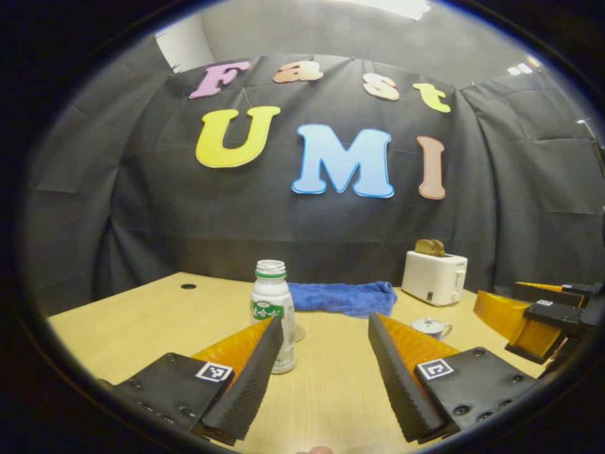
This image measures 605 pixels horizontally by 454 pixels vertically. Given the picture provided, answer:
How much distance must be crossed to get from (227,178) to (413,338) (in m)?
0.773

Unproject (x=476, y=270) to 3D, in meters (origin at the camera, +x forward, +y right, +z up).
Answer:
(0.702, 0.860, -0.247)

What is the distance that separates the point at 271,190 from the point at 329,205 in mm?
218

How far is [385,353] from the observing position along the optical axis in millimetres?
85

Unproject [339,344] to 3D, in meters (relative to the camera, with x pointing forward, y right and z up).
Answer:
(0.329, 0.067, -0.262)

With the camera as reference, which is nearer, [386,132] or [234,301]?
[234,301]

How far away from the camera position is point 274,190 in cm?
71.3

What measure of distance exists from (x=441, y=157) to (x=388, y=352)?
0.978m

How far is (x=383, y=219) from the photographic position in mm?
711

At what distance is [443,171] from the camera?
0.717 m

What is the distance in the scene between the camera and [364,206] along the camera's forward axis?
2.333 ft

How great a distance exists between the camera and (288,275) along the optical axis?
70.9 centimetres

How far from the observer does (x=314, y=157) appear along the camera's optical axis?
28.02 inches

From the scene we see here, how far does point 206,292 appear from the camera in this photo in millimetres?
581

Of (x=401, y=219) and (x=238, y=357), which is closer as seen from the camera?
(x=238, y=357)

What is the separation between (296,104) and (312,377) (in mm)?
996

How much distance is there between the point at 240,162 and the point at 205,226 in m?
0.301

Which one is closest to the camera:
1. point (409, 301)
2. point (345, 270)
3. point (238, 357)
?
point (238, 357)

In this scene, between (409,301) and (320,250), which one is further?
(320,250)

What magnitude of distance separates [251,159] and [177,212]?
38.7 centimetres

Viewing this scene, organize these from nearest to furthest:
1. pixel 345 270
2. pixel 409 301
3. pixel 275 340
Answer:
1. pixel 275 340
2. pixel 409 301
3. pixel 345 270

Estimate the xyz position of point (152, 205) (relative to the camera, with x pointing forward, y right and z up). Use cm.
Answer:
(71.3, -67.5, 10.9)

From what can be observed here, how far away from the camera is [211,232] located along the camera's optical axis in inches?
28.01
